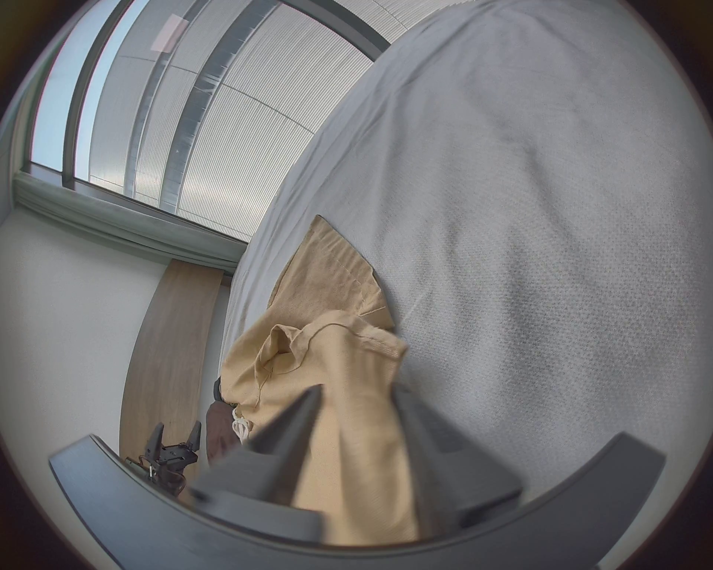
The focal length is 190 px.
Tell me if the spot at (192, 341) is farther away than the spot at (374, 313).
1: No 2: Yes
2: Yes
Tell me if the spot at (446, 243) is farther away than the spot at (354, 136).
1: No 2: Yes
1: No
Tell me if the spot at (267, 282) is farther away than the spot at (505, 156).
1: No 2: Yes
2: Yes
The spot at (374, 313) is how far from the spot at (446, 243)?
1: 103 mm 2: 65 mm
2: 65 mm
Please determine how far apart the spot at (354, 136) and the spot at (505, 156) are.
1: 79 mm 2: 193 mm 3: 123 mm 4: 302 mm
4: 302 mm
Distance from camera to the spot at (431, 291): does it exceed 53 mm?
1: Yes 2: No
1: Yes
Measure the spot at (267, 282) to the spot at (192, 341), straight line.
1: 850 mm 2: 2000 mm 3: 1304 mm
1: 850 mm
